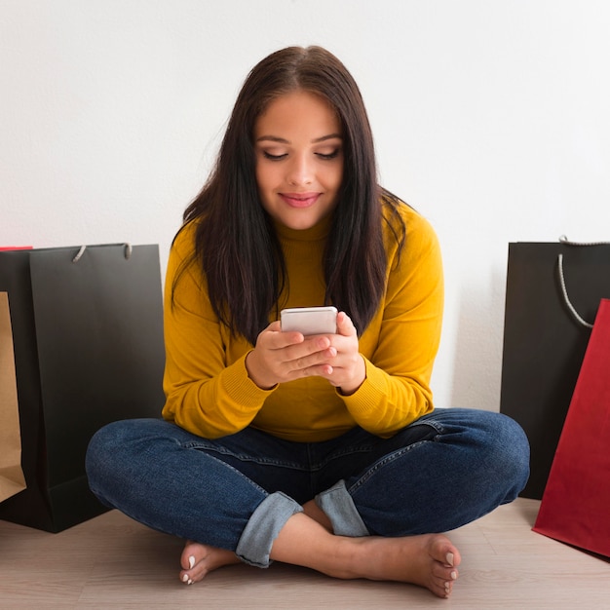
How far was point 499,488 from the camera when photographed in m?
1.08

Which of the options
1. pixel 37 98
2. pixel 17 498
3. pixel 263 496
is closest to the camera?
pixel 263 496

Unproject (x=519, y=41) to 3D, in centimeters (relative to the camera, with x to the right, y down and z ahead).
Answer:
(44, -55, 156)

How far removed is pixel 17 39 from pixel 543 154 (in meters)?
1.12

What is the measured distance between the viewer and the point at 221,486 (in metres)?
1.08

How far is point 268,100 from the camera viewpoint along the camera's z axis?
107cm

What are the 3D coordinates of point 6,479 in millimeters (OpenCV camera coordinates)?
(-489, 287, 1232)

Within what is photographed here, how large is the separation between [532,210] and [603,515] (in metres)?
0.68

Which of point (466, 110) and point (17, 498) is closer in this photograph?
point (17, 498)

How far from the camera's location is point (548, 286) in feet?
4.56

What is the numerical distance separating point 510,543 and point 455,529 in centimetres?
9

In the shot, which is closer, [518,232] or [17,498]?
[17,498]

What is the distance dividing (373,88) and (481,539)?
919 millimetres

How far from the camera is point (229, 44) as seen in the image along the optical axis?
156cm

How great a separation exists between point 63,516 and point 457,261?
94 cm

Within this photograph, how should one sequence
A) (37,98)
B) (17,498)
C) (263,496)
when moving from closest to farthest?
1. (263,496)
2. (17,498)
3. (37,98)

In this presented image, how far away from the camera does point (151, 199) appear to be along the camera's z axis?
161cm

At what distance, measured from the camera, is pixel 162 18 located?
1.55 meters

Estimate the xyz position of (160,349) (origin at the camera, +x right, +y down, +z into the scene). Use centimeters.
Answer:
(-29, 9, 151)

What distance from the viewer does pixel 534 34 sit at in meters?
1.55

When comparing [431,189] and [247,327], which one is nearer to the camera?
[247,327]

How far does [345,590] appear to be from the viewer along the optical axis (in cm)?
106

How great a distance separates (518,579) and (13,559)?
77 centimetres
